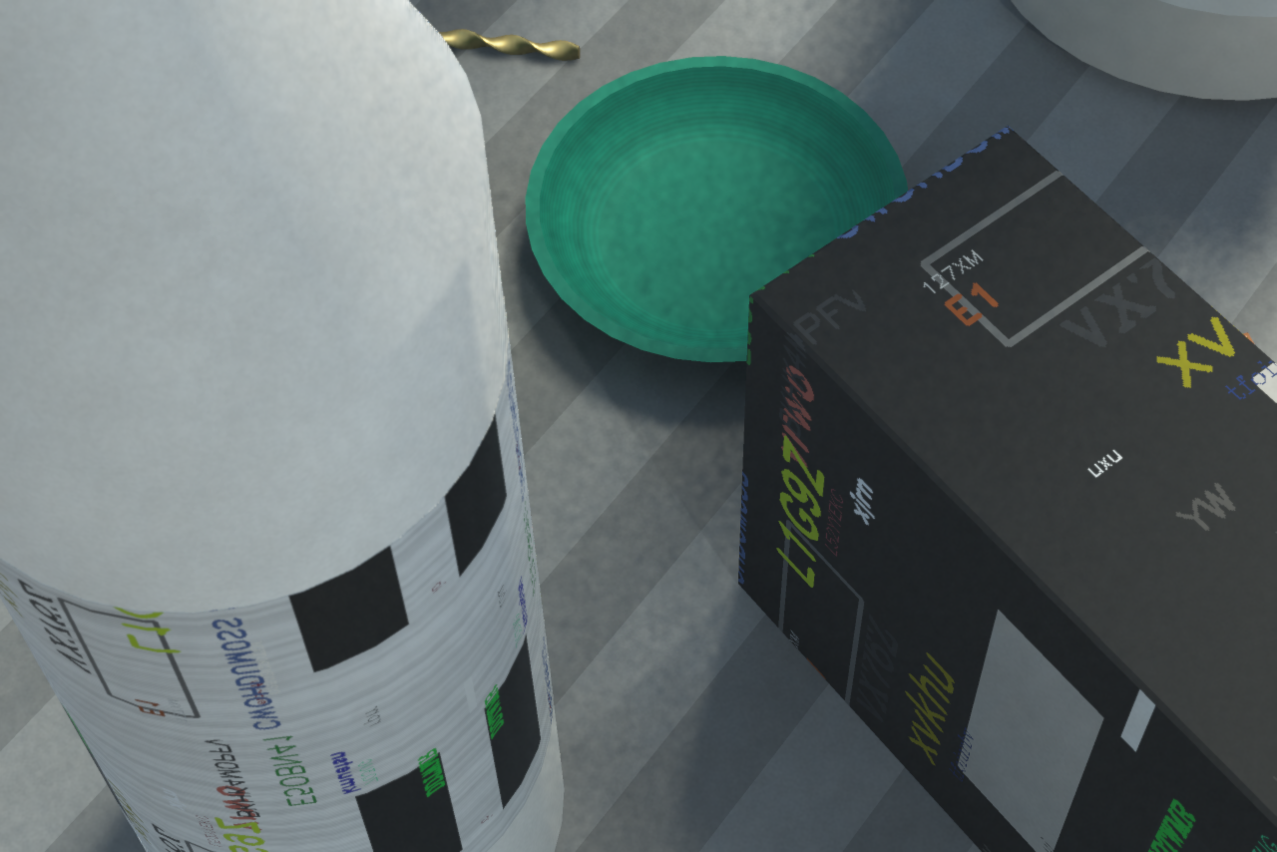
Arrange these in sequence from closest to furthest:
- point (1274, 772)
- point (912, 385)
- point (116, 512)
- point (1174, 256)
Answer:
point (116, 512)
point (1274, 772)
point (912, 385)
point (1174, 256)

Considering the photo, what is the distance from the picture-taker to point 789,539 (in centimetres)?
39.7

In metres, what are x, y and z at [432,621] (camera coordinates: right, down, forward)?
(-0.027, 0.026, 0.292)

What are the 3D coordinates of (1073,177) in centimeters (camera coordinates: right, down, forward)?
(9.6, -5.5, 48.6)

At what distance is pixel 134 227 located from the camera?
0.219 metres

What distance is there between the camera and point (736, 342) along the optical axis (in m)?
0.455

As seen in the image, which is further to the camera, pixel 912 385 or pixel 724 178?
pixel 724 178

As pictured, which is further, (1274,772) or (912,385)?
(912,385)

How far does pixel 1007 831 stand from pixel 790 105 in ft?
0.572

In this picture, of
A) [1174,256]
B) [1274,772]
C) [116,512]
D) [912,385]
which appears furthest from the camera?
[1174,256]

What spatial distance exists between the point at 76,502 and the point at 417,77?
2.36 inches

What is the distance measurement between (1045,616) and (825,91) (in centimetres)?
18.6

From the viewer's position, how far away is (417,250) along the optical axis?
24.1cm

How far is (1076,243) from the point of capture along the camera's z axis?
35.4cm

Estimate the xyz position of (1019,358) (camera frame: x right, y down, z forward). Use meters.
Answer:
(0.059, -0.010, 0.343)

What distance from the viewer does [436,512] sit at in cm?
27.3

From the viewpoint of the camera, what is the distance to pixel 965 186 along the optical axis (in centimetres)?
36.1

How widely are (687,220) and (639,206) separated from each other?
0.011 meters

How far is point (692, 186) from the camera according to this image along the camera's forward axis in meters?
0.482

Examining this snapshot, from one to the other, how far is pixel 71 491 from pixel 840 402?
0.139m

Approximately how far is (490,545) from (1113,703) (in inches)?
3.79

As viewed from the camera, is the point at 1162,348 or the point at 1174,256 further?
the point at 1174,256

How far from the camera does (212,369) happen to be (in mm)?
230
